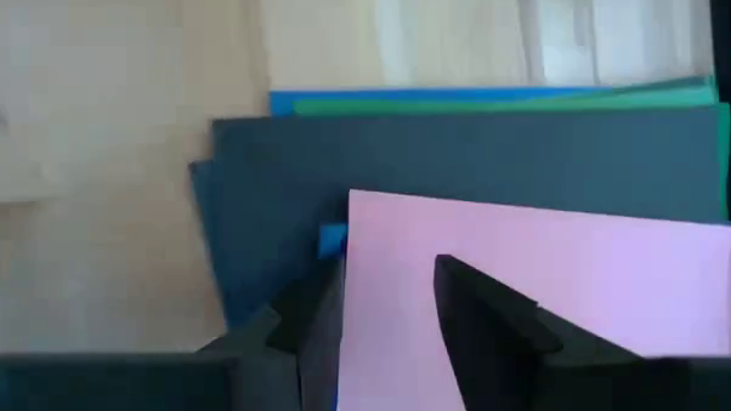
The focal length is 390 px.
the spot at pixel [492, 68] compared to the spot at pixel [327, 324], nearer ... the spot at pixel [327, 324]
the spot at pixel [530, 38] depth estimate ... 17 centimetres
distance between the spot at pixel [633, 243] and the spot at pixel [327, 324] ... 19 centimetres
